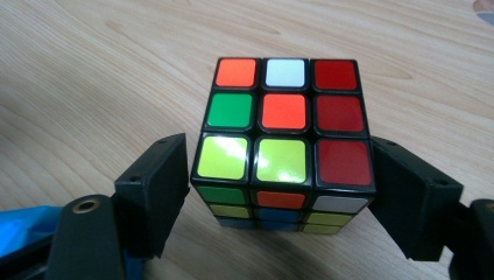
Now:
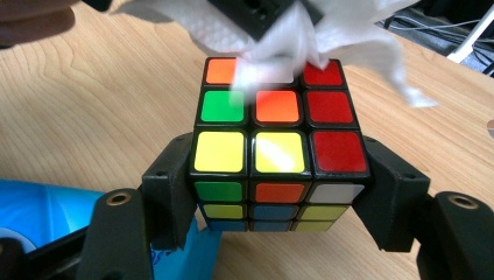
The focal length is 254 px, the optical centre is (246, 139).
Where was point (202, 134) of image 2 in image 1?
moved
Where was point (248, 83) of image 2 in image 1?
moved
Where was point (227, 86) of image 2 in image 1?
moved
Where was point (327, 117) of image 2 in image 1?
moved
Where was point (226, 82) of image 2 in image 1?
moved
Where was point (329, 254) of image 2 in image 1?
hidden
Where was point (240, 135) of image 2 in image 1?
moved
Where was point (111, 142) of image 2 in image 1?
[10, 147]
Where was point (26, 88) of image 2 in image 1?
out of view
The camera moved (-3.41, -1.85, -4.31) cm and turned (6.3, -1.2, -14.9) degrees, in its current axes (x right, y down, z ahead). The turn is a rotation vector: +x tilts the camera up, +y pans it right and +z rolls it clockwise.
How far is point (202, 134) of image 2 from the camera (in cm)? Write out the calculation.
In image 1: it moved, so can't triangulate
Depth by eye ≈ 7.3 cm
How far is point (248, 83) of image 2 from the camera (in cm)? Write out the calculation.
In image 1: it moved, so can't triangulate
Depth by eye ≈ 7.8 cm
